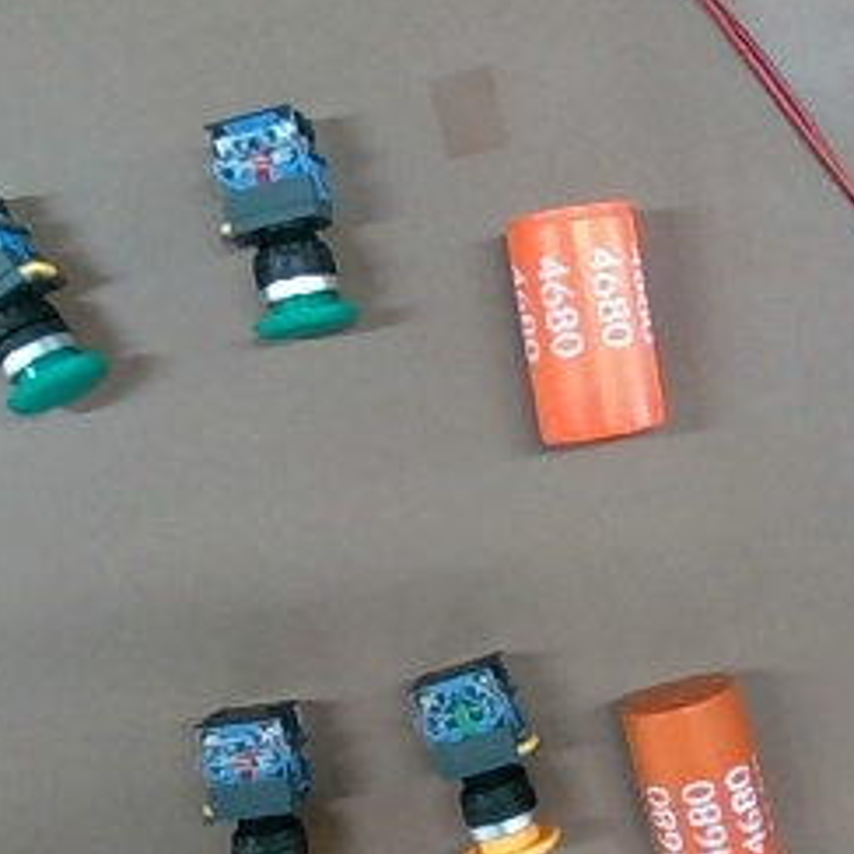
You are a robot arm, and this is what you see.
Q1. Could you tell me the width of the orange cylinder at <575, 257>? I need it in metres. Answer in a sentence.
A1. In reality, the orange cylinder at <575, 257> is 0.046 m wide.

Q2. Tell me the actual length of the orange cylinder at <575, 257>. I need it in metres. Answer in a sentence.
A2. The estimate for the length of the orange cylinder at <575, 257> is 0.081 m.

Q3. Depth estimate for the orange cylinder at <575, 257>, please. I need it in metres. Answer in a sentence.
A3. The orange cylinder at <575, 257> lies at roughly 0.469 m from the camera.

